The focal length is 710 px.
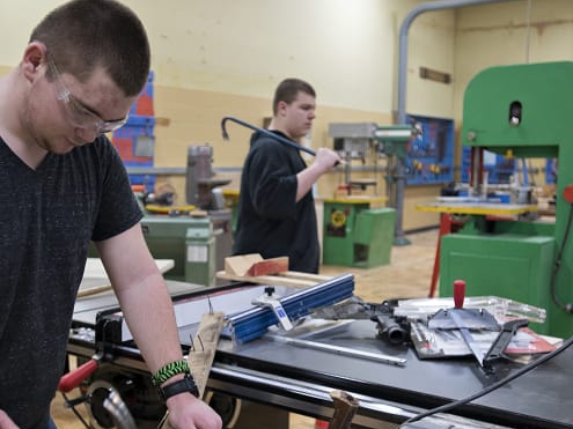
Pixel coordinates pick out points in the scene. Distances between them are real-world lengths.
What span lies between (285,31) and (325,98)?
3.18 feet

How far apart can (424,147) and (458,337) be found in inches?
315

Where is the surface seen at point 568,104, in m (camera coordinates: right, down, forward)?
(1.18, -0.46, 3.11)

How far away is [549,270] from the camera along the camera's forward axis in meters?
3.19

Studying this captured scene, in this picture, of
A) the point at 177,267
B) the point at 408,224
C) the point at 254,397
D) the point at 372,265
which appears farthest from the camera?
the point at 408,224

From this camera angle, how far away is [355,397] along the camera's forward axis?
1149mm

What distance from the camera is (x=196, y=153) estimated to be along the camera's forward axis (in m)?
4.34

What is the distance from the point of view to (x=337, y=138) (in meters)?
7.28

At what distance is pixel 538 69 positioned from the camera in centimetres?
314

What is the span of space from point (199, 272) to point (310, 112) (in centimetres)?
139

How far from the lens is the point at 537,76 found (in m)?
3.15

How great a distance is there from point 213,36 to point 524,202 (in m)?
3.39

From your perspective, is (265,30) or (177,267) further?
(265,30)

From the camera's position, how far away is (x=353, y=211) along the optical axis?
6.44 meters

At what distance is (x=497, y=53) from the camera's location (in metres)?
9.59

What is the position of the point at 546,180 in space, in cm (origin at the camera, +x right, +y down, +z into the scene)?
(306, -39, 869)

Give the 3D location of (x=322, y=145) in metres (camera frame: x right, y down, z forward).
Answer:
(0.37, -0.72, 7.50)

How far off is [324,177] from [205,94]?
6.35 feet

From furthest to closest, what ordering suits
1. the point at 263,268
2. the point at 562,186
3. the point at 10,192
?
the point at 562,186 > the point at 263,268 > the point at 10,192

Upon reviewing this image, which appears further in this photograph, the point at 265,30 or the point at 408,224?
the point at 408,224

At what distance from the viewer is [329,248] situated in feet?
21.7

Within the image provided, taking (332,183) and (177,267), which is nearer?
(177,267)

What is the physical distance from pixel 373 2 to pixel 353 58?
766mm
